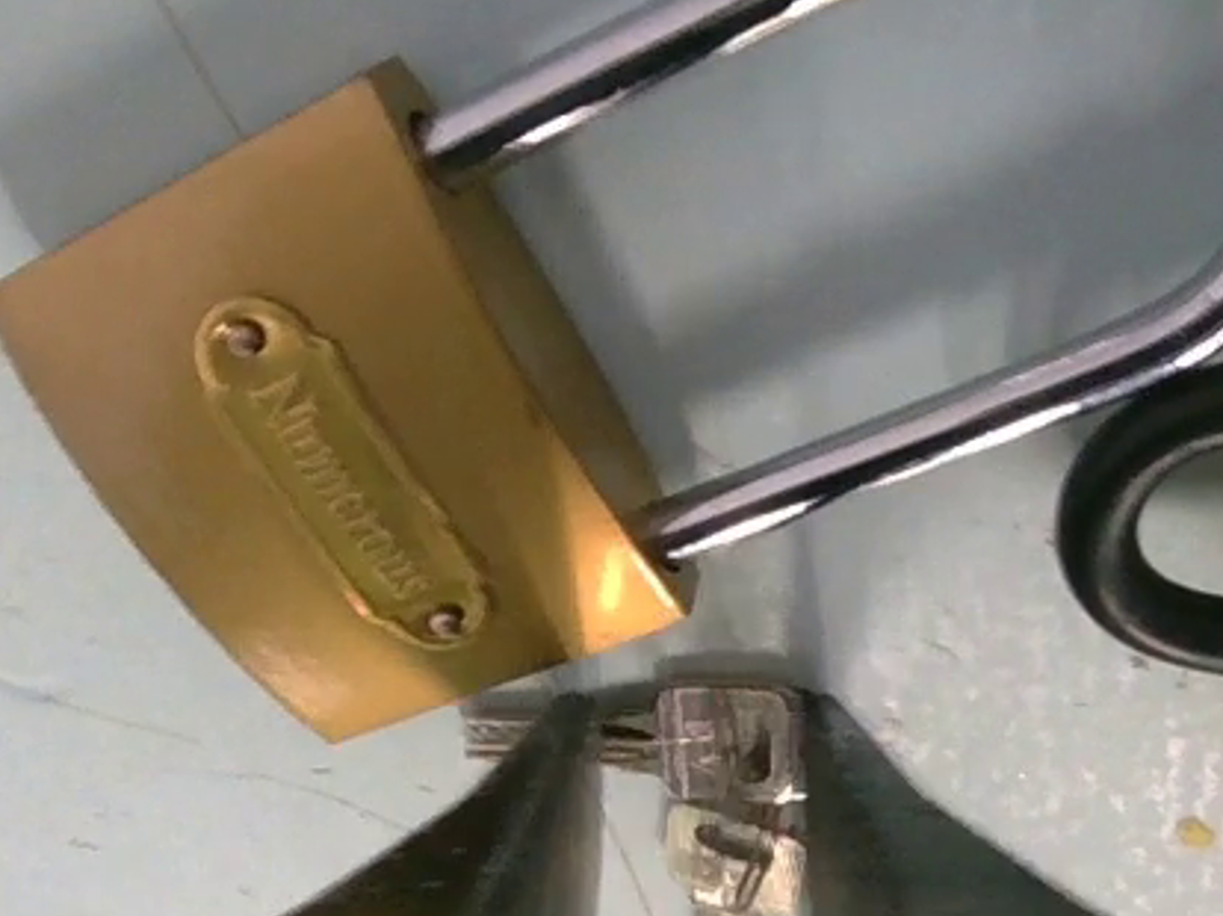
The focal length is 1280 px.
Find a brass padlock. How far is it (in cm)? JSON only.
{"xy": [311, 379], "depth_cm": 10.9}
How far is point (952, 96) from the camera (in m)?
0.11
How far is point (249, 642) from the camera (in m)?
0.13
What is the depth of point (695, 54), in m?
0.10
